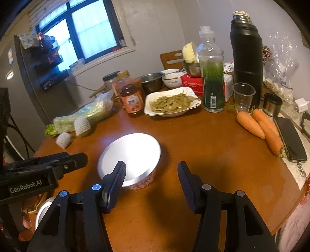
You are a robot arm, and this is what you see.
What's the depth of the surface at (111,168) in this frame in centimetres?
18.8
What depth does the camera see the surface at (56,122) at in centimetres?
39.5
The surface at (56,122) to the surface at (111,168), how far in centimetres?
42.0
